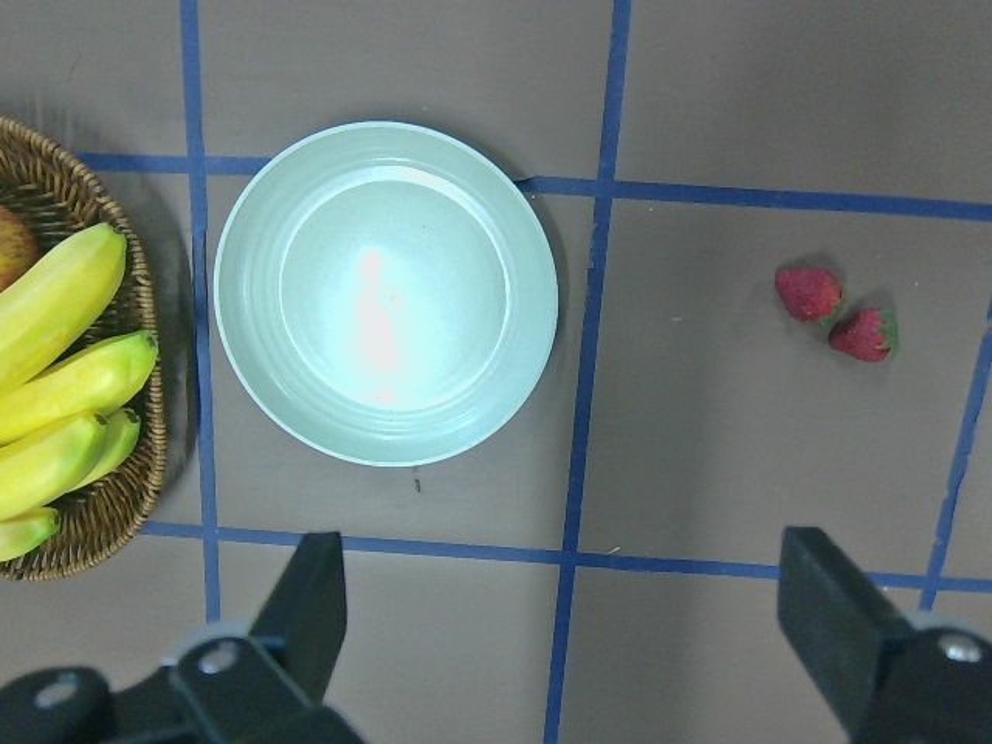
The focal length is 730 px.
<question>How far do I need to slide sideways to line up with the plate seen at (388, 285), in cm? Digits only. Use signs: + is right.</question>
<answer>-8.9</answer>
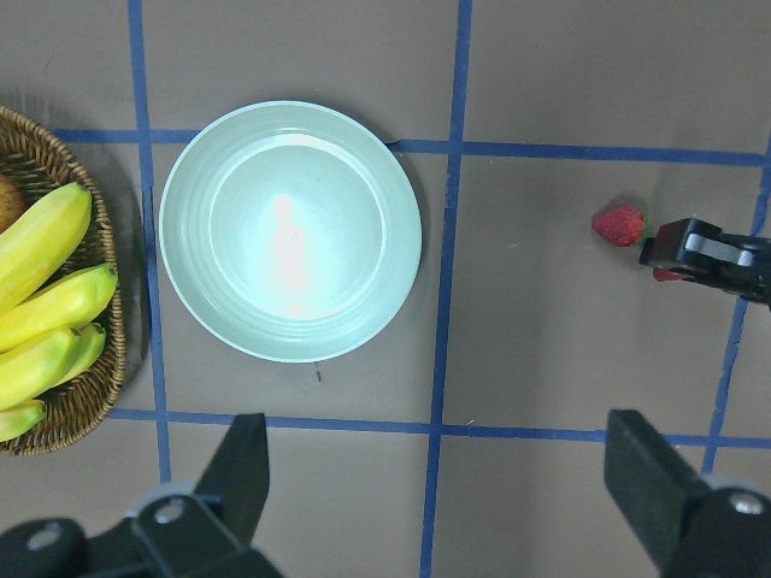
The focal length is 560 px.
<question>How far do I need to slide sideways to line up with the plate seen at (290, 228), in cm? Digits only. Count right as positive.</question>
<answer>-9.9</answer>
